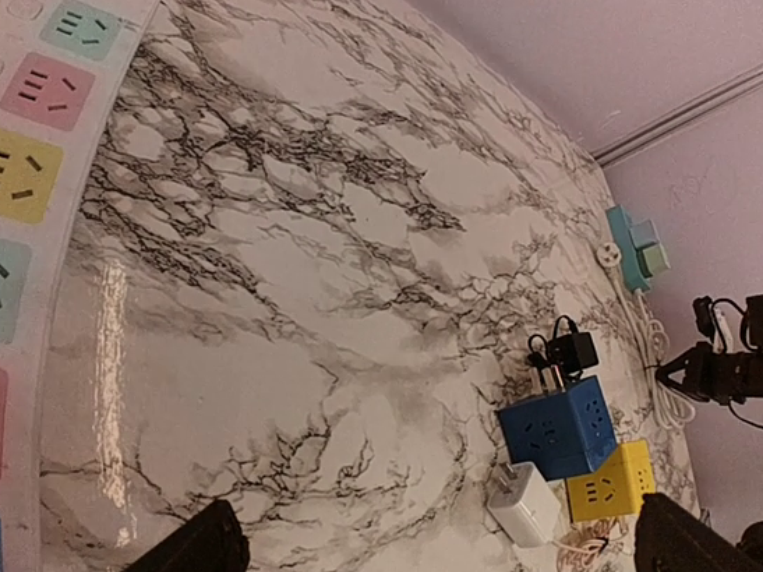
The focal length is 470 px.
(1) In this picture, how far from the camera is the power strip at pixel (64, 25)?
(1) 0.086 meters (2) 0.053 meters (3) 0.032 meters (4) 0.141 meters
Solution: 4
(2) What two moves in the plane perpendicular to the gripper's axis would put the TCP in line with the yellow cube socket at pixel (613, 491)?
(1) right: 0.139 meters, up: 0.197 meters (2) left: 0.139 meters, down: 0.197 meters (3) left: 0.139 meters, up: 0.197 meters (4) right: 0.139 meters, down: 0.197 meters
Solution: 4
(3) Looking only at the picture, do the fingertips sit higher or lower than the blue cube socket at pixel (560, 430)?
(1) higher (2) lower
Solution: 2
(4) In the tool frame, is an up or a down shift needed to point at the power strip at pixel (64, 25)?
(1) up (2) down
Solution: 1
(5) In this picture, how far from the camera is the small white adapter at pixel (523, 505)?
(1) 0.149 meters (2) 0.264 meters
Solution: 2
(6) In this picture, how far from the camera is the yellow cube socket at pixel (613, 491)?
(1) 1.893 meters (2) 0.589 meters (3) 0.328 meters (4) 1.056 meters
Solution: 3
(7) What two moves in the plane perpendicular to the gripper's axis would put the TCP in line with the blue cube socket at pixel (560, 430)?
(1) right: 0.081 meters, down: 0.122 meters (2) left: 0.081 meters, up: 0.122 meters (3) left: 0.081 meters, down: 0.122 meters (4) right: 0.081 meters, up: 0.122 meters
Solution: 1
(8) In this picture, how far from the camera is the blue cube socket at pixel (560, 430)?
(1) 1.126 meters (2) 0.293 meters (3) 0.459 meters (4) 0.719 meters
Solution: 2
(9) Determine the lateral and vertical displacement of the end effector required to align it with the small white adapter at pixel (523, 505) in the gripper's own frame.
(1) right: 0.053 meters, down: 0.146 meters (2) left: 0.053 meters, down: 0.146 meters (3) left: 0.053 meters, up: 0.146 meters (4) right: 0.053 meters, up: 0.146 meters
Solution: 1
